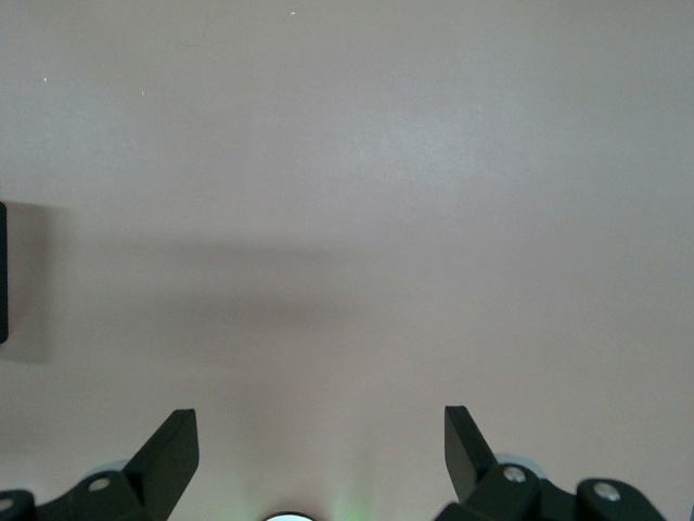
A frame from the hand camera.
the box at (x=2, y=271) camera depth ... 0.63 m
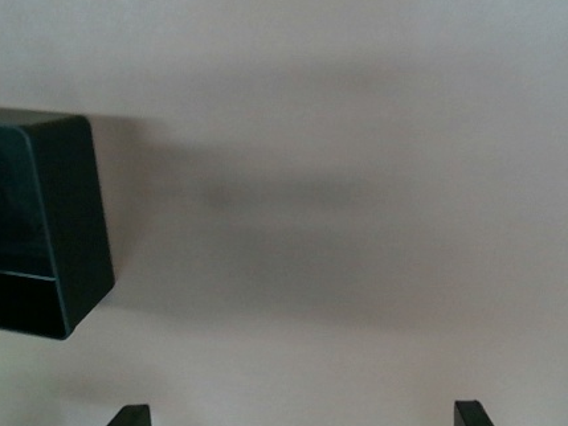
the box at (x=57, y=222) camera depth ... 0.55 m
